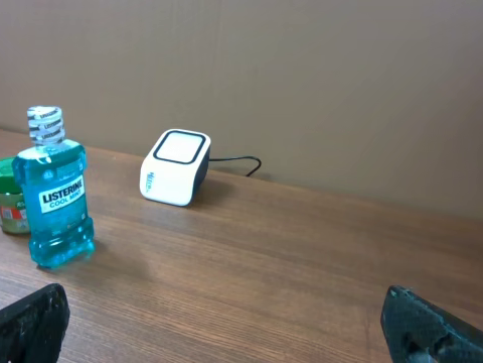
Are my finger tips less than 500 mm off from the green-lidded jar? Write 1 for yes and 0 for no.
1
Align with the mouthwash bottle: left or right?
Left.
